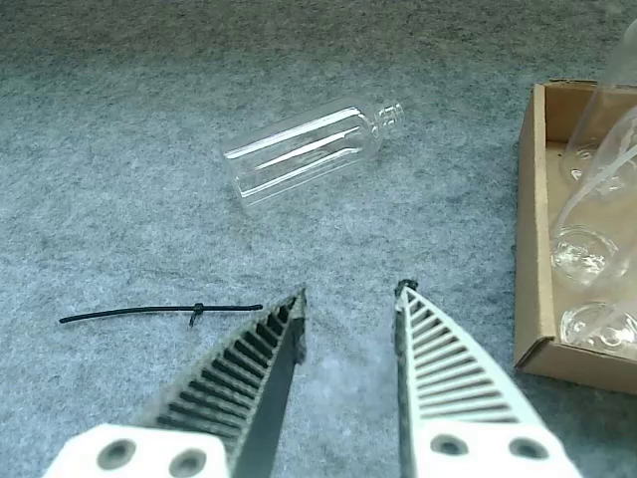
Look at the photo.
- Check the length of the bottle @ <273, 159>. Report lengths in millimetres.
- 121 millimetres
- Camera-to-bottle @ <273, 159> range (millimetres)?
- 290 millimetres
